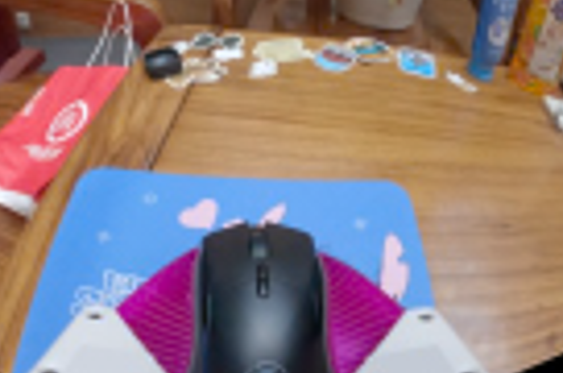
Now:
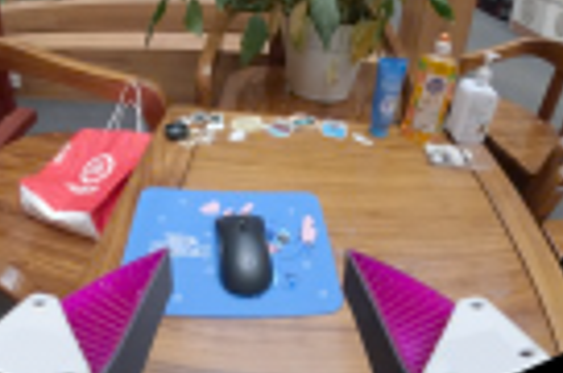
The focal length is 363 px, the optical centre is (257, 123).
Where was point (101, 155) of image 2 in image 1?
[75, 102]
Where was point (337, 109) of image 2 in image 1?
[405, 39]
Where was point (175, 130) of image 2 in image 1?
[161, 61]
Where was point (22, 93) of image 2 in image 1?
[32, 32]
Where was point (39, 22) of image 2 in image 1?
out of view
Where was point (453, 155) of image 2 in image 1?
out of view
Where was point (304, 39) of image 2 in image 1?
out of view
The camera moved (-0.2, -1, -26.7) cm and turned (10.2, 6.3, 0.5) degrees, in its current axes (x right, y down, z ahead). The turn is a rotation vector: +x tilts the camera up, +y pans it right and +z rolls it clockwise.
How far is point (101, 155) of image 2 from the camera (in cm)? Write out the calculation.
Same point in image 1: (75, 102)
Lens distortion: too large to triangulate
Depth ≈ 76.7 cm
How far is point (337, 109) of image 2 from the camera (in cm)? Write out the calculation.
Same point in image 1: (405, 39)
Lens distortion: too large to triangulate
Depth ≈ 114.3 cm
